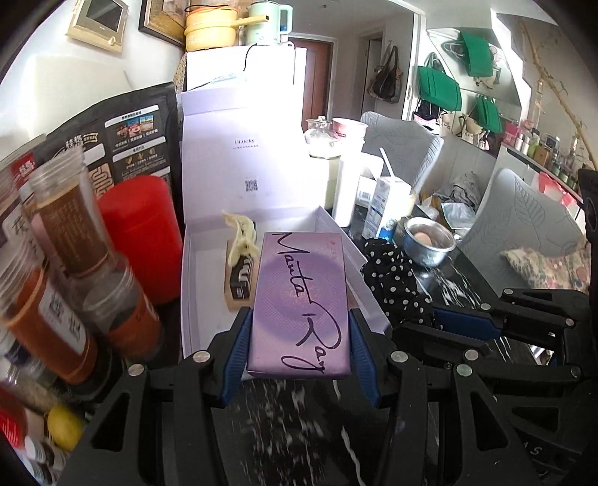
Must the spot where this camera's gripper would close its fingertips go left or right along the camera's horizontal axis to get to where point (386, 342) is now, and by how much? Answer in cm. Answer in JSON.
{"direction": "right", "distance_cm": 3.8}

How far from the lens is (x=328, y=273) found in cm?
12.8

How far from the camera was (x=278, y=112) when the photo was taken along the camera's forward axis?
15.29 inches

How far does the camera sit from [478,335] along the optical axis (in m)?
0.093

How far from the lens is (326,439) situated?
166mm

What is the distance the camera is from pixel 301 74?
2.556ft

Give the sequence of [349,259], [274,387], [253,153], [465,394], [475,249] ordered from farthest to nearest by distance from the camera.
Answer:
[475,249] > [253,153] > [349,259] > [274,387] > [465,394]

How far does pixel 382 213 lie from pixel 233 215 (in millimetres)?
235

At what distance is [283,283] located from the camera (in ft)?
0.408

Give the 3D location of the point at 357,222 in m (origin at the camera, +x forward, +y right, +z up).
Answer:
(0.457, 0.123, 0.062)

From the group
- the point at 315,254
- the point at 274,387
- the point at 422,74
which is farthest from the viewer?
the point at 422,74

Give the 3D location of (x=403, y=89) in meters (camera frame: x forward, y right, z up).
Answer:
(1.461, 0.922, 1.425)

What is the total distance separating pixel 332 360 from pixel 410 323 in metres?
0.049

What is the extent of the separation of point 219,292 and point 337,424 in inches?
8.60

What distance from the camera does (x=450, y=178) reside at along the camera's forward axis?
1.911m

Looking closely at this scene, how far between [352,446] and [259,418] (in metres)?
0.097

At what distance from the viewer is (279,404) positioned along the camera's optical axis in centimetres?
19.4

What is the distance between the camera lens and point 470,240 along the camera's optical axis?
51.7cm

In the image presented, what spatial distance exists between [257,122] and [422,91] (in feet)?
5.708

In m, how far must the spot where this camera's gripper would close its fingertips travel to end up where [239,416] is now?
0.147

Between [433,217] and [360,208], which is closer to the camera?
[360,208]

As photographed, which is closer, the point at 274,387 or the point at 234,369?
the point at 234,369

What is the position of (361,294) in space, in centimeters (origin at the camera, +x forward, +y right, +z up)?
(29.4, 8.4, -5.6)

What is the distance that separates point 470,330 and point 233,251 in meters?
0.224

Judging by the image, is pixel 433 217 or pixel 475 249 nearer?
pixel 475 249

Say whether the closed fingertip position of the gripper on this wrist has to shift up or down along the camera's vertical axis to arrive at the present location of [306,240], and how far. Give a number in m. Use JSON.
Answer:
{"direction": "up", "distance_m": 0.042}

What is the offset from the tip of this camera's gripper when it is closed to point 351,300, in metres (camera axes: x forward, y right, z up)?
(0.164, 0.071, -0.029)
